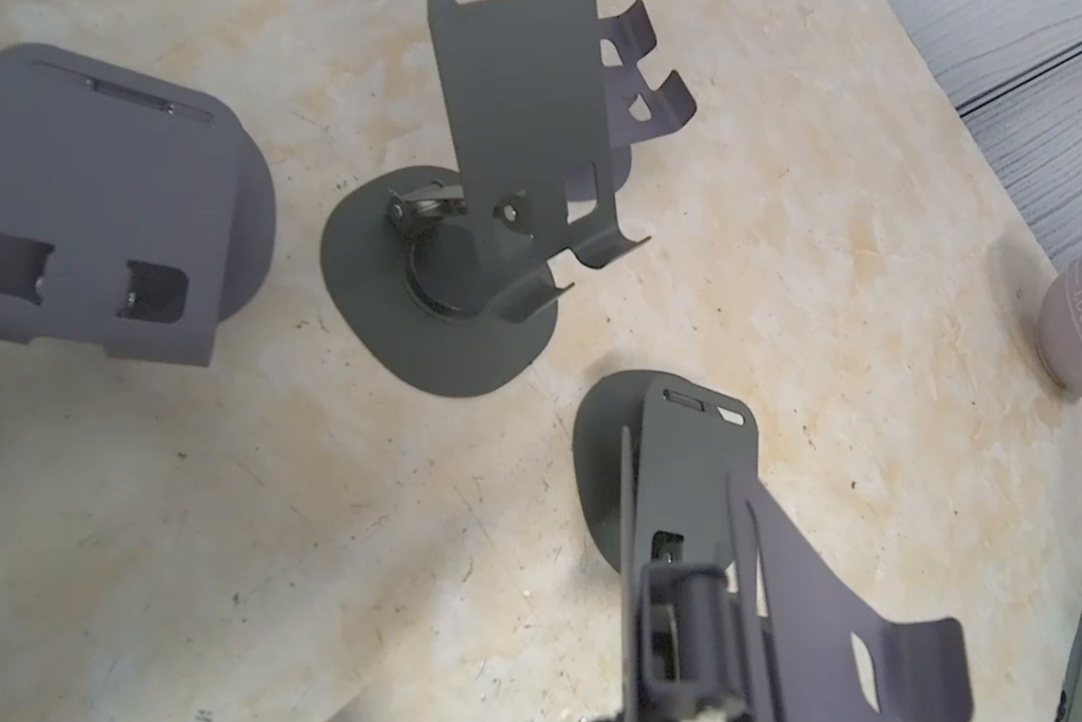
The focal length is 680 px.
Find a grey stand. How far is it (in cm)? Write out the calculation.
Position in the image: (87, 193)
Opposite edges: (67, 337), (116, 67)
Span in pixels = √((116 - 67)² + (337 - 67)²) = 274 px
True span ≈ 7.3 cm
Depth = focal length · true span / span in pixels = 680 · 7.3 / 274 = 18.1 cm
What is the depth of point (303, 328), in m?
0.209
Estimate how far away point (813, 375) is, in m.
0.346
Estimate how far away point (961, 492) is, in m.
0.385
